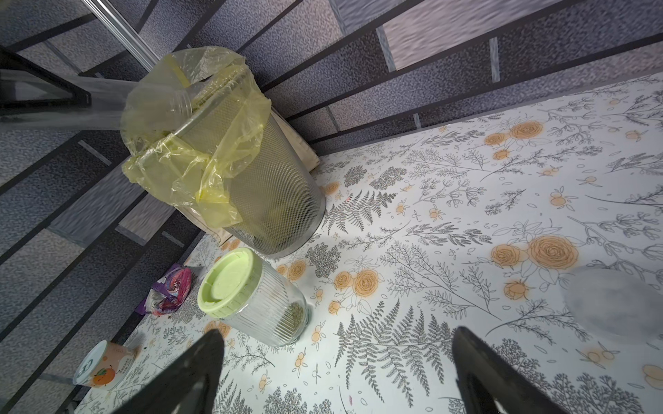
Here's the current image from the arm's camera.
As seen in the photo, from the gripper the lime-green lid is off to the left.
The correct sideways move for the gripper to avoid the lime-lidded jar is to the right.
